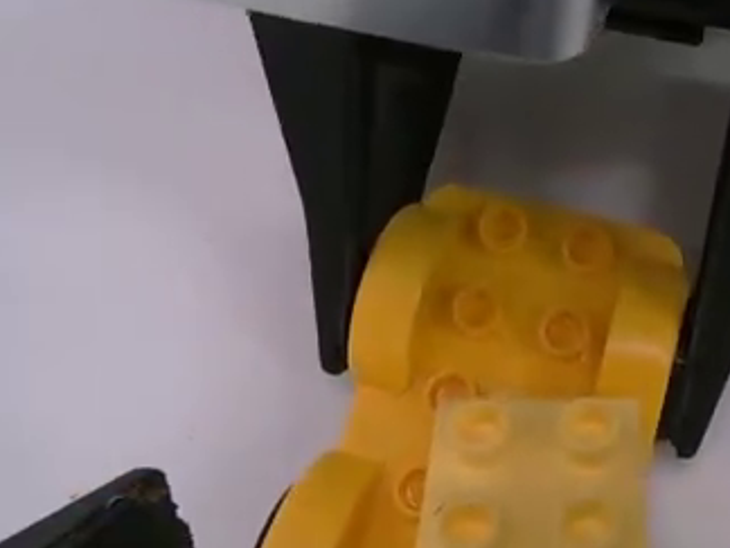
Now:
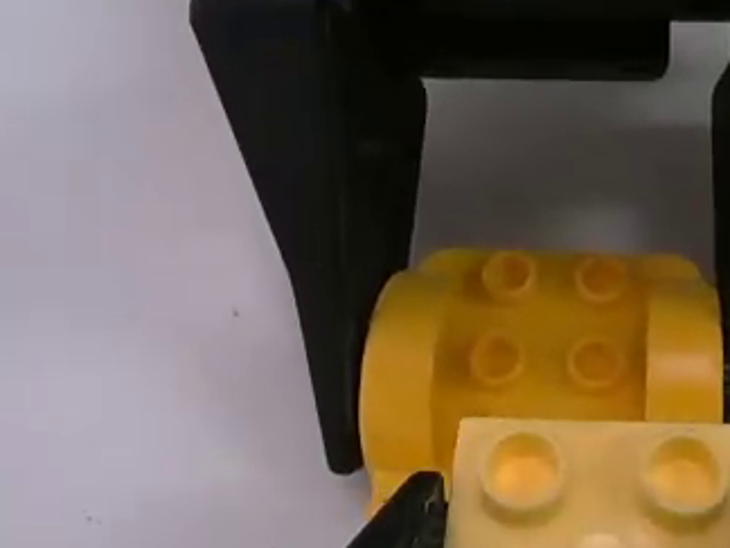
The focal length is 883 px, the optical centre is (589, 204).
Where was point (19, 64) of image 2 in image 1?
out of view
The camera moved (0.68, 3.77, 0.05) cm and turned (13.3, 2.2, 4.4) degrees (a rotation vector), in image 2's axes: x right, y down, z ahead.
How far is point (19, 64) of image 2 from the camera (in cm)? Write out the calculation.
Match in image 1: out of view, so can't triangulate
Depth ≈ 21.7 cm
